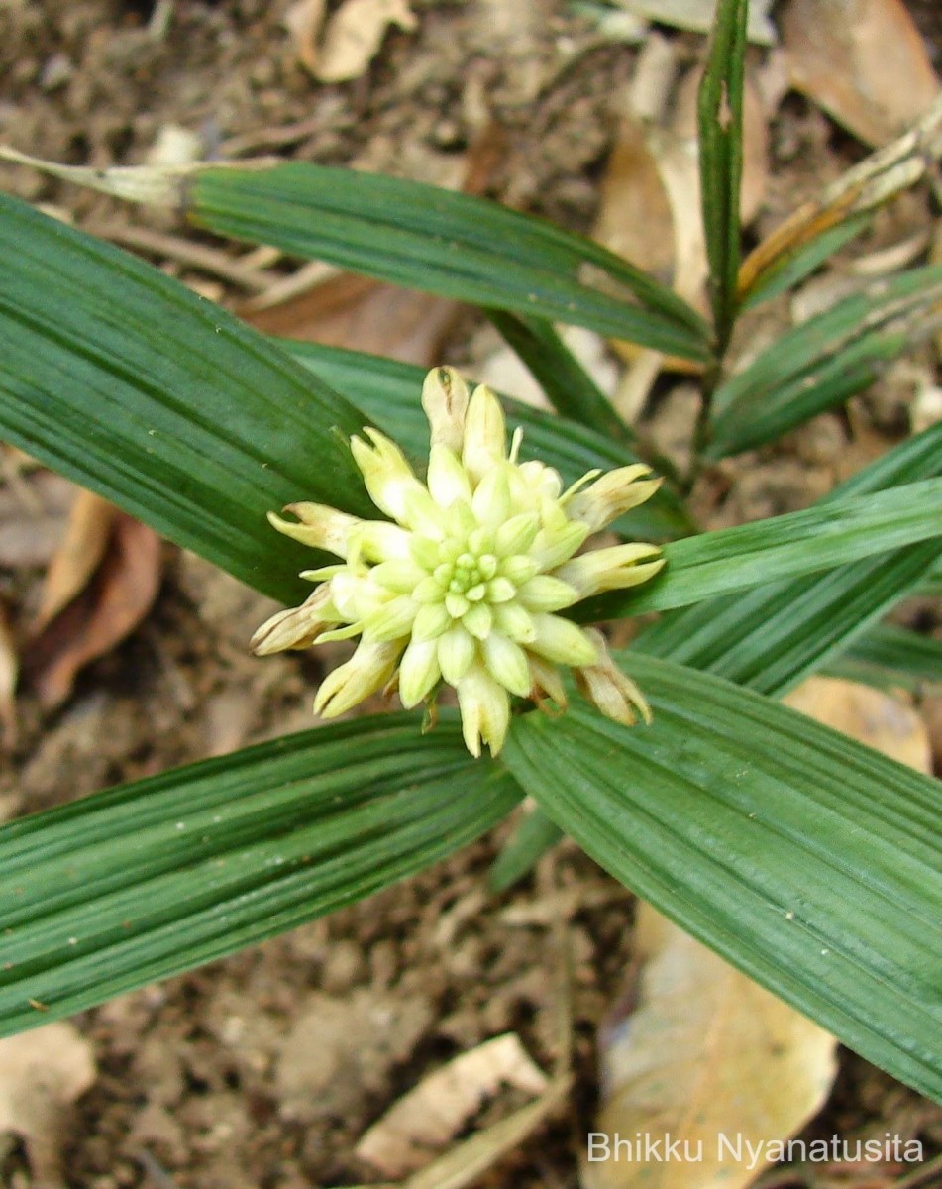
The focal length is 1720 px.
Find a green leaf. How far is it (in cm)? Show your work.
Position in the image: (442, 248)
Endpoints: (191, 179), (702, 322)
Span in the image = √((702 − 191)² + (322 − 179)²) = 531 px
Physical span ≈ 5.9 cm
Distance = focal length × physical span / span in the image = 1720 × 5.9 / 531 = 19.1 cm
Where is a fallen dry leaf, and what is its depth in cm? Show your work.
Position in the image: (362, 319)
Endpoints: (241, 311), (450, 326)
Span in the image = √((450 − 241)² + (326 − 311)²) = 210 px
Physical span ≈ 3.0 cm
Distance = focal length × physical span / span in the image = 1720 × 3.0 / 210 = 24.6 cm
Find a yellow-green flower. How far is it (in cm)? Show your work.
Position in the image: (467, 575)
Endpoints: (260, 628), (656, 553)
Span in the image = √((656 − 260)² + (628 − 553)²) = 403 px
Physical span ≈ 3.7 cm
Distance = focal length × physical span / span in the image = 1720 × 3.7 / 403 = 15.8 cm
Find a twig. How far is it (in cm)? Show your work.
Position in the image: (185, 255)
Endpoints: (90, 226), (268, 283)
Span in the image = √((268 − 90)² + (283 − 226)²) = 187 px
Physical span ≈ 2.9 cm
Distance = focal length × physical span / span in the image = 1720 × 2.9 / 187 = 26.7 cm
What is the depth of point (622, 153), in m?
0.259
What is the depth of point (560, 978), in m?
0.232
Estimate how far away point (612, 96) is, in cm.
26.5
